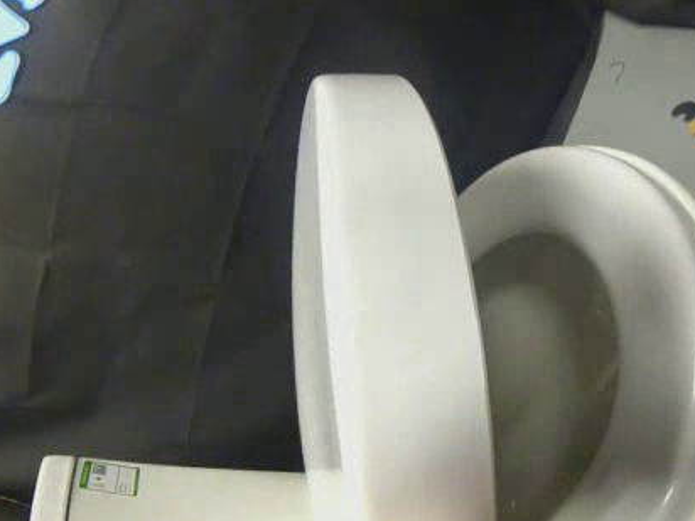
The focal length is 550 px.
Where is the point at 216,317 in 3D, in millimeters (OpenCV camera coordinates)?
(-267, 120, 1091)

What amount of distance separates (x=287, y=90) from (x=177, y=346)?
595 mm

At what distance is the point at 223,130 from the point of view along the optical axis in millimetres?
988

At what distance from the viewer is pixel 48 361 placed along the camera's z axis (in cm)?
101.9

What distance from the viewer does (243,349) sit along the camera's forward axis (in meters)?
1.12

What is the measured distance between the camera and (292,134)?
101.4cm

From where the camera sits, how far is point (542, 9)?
101.0 centimetres

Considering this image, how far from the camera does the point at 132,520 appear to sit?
445mm

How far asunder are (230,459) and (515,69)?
1.13m

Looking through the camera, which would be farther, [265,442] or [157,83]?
[265,442]

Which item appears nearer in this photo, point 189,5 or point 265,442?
point 189,5

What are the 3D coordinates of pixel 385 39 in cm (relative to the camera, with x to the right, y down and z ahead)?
(4.0, -48.3, 98.3)

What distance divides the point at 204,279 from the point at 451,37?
706 mm

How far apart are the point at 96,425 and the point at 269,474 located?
0.73 meters

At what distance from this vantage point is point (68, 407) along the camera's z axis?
1.04 metres

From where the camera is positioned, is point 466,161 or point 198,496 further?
point 466,161

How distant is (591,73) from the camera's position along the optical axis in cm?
93.4

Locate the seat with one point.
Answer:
[680,359]
